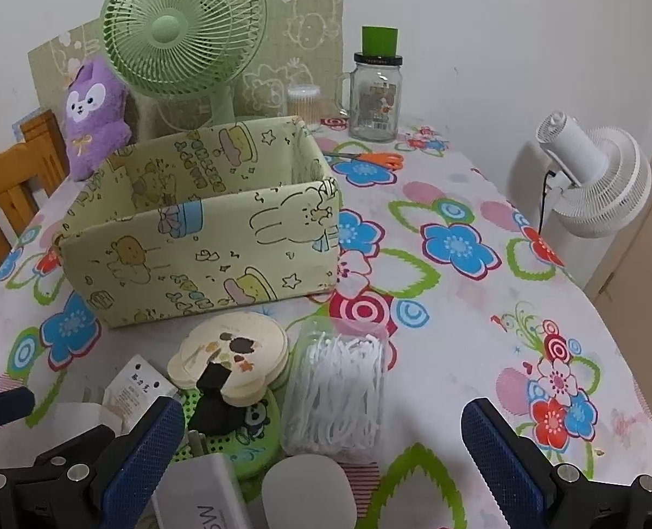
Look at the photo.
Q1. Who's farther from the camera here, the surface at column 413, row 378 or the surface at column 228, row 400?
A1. surface at column 413, row 378

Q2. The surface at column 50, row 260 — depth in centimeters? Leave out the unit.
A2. 30.9

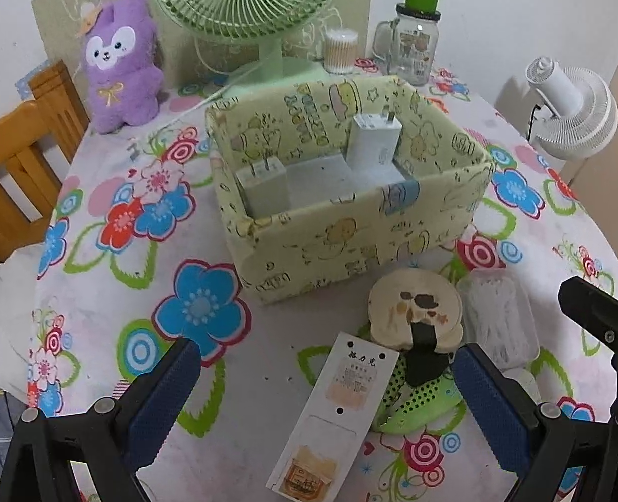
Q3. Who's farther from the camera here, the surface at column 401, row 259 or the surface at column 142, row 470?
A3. surface at column 401, row 259

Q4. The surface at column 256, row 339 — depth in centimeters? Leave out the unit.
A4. 22.5

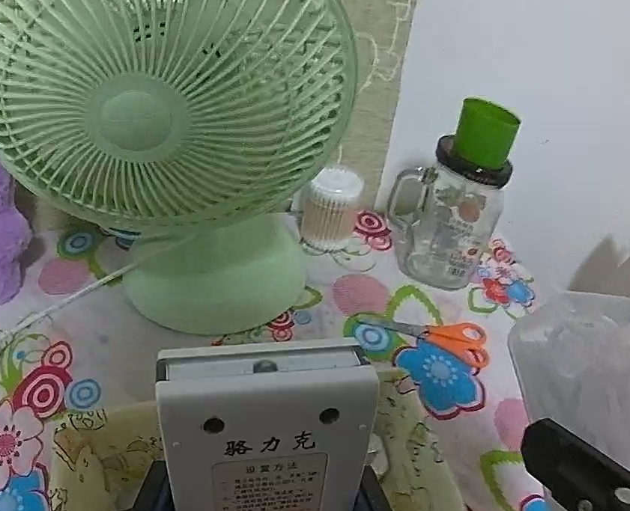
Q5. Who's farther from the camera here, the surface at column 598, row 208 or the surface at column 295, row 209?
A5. surface at column 598, row 208

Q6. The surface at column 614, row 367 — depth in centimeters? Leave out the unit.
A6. 13.8

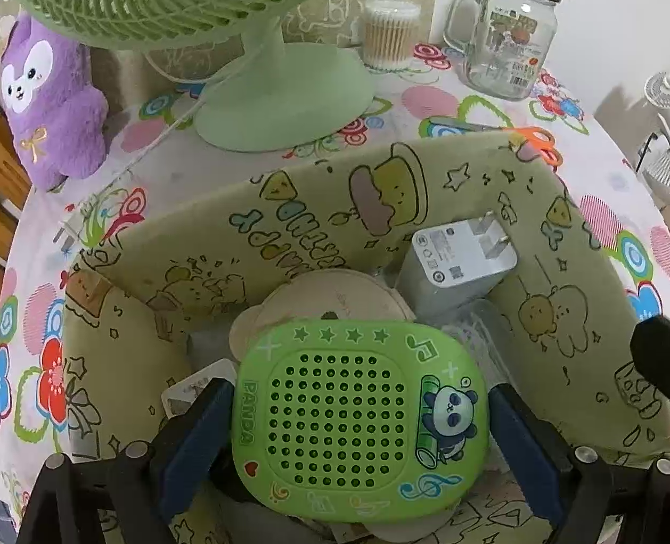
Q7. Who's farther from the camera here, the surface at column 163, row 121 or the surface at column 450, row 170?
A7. surface at column 163, row 121

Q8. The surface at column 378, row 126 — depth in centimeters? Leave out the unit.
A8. 25.4

